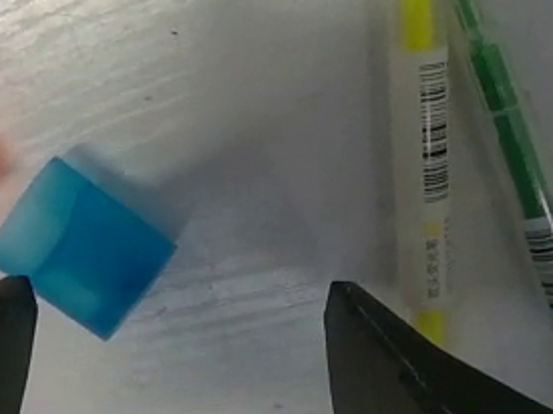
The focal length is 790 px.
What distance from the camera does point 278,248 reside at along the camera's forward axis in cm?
15.7

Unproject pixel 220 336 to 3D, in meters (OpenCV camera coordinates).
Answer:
(-0.012, 0.027, 0.166)

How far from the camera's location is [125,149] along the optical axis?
6.04 inches

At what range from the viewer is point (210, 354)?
0.168 m

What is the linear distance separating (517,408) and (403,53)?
67 mm

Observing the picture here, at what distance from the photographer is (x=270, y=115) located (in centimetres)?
14.7

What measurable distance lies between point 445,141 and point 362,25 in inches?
0.97

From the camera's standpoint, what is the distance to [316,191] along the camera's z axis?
15.1 cm

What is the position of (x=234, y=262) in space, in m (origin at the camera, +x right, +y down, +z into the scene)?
(-0.009, 0.011, 0.159)

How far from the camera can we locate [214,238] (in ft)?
0.518

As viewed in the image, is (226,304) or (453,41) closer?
(453,41)

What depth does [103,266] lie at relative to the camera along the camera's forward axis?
154mm

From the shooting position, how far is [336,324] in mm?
138

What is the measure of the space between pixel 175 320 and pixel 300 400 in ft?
0.104

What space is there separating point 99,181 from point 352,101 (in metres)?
0.053

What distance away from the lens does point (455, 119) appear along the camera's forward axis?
142 mm

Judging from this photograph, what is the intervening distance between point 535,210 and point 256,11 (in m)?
0.060

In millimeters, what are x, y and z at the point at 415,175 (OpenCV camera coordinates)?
(24, -5, 140)

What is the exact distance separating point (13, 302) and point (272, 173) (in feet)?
0.175

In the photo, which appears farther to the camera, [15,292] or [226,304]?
[226,304]

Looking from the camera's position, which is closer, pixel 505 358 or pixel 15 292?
pixel 15 292
